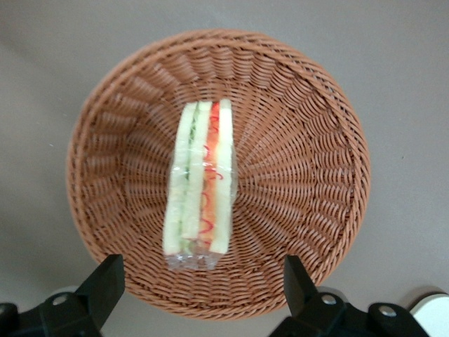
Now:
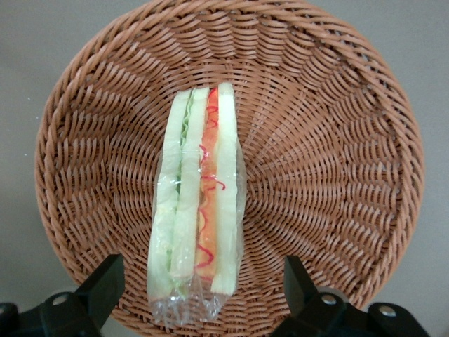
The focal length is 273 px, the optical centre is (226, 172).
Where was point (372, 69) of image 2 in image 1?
[335, 98]
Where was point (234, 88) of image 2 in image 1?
[231, 103]
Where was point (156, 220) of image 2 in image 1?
[171, 199]
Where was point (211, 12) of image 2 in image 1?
[219, 47]
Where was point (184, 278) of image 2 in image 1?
[191, 239]
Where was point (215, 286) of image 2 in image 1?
[213, 247]
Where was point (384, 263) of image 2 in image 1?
[339, 246]
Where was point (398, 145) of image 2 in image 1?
[352, 156]
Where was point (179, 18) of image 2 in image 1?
[195, 49]
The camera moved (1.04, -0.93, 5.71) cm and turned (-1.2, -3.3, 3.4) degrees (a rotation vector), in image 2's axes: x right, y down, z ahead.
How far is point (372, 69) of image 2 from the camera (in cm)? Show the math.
Same point in image 1: (335, 98)
Lens distortion: small
With the camera's turn undone = (335, 98) rotated by (1.2, 3.3, -3.4) degrees = (349, 83)
Shift in x = 349 - 372 = -23 px
Pixels from centre = 349 - 226 = 123 px
Depth = (focal length * move right - pixels from centre * move ahead) / shift = (273 * 1.04 - 123 * 5.71) / (-23) = (283.92 - 702.33) / (-23) = -418.41 / (-23) = 18.2 cm
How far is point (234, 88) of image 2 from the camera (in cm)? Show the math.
Same point in image 1: (231, 103)
Lens distortion: small
With the camera's turn undone = (231, 103) rotated by (1.2, 3.3, -3.4) degrees = (243, 96)
Shift in x = 243 - 234 = 9 px, too small to triangulate
Depth: about 22.4 cm
